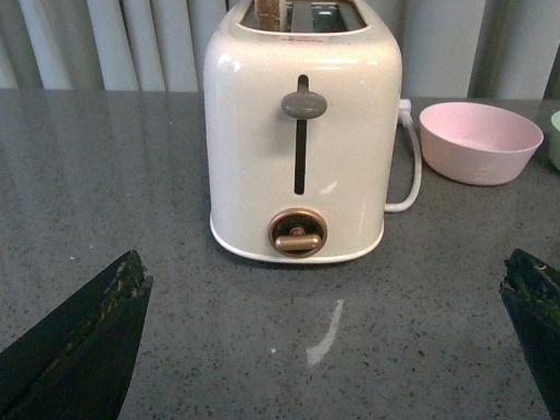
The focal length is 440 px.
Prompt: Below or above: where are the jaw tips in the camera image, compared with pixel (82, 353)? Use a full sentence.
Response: The jaw tips appear above pixel (82, 353) in the camera image.

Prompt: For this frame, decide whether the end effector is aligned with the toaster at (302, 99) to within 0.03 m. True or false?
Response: True.

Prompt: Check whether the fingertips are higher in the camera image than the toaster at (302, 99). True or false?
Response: False.

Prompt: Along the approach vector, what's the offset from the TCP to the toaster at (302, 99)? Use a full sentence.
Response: To be level with the toaster at (302, 99), the gripper must still advance 13.7 cm.

